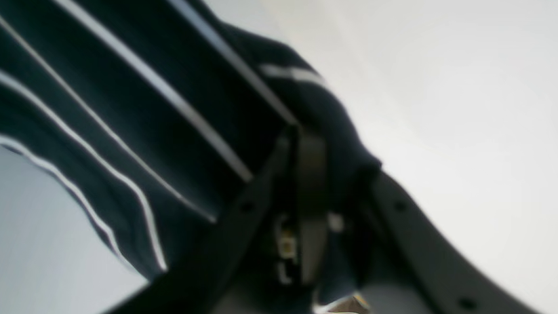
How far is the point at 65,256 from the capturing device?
466 millimetres

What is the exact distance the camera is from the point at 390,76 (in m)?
0.63

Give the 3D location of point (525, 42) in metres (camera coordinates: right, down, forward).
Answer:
(0.329, -0.154, 0.464)

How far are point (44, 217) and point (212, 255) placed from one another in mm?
462

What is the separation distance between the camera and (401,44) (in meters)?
0.57

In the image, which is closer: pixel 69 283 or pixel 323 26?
pixel 69 283

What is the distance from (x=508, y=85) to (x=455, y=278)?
0.56 metres

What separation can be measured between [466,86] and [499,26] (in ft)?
0.34

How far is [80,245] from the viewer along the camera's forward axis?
474 millimetres

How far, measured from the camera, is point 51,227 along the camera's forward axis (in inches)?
18.12

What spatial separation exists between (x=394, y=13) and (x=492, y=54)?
155 millimetres

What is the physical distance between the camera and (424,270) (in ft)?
0.21

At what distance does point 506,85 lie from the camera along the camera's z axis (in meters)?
0.51

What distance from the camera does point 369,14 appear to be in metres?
0.58

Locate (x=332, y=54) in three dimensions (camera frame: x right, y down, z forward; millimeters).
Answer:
(99, -185, 674)

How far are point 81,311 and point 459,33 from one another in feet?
2.01

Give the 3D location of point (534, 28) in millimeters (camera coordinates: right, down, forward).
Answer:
(331, -167, 448)

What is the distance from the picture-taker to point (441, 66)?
0.56m

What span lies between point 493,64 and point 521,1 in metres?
0.09
